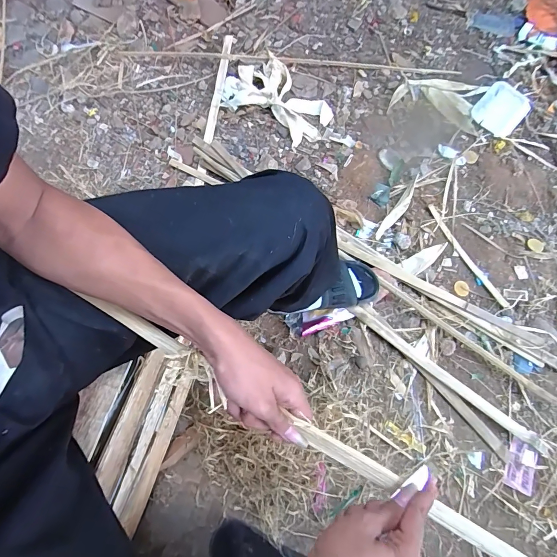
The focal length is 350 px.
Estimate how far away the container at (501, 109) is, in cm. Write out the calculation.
Edges: (515, 89), (482, 128)
Real size ≈ 14.4 cm
Size in pixels = √((515 - 482)² + (128 - 89)²) = 51 px
Distance = focal length · real size / size in pixels = 350 · 14.4 / 51 = 98.8 cm
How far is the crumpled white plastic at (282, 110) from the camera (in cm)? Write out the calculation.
Edges: (225, 78), (321, 136)
Real size ≈ 31.4 cm
Size in pixels = √((321 - 225)² + (136 - 78)²) = 112 px
Distance = focal length · real size / size in pixels = 350 · 31.4 / 112 = 98.1 cm
